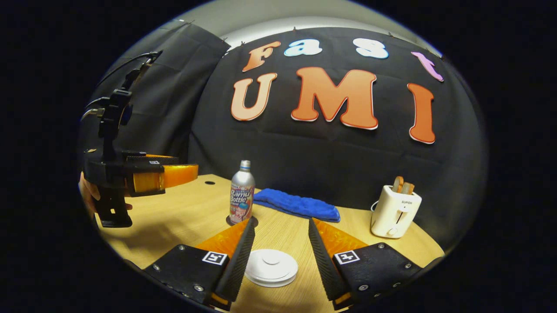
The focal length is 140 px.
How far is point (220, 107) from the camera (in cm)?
78.1
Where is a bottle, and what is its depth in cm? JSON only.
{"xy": [242, 198], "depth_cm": 31.7}
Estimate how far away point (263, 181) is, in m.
0.665
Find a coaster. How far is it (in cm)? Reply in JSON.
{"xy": [229, 222], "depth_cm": 33.6}
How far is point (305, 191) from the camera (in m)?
0.593
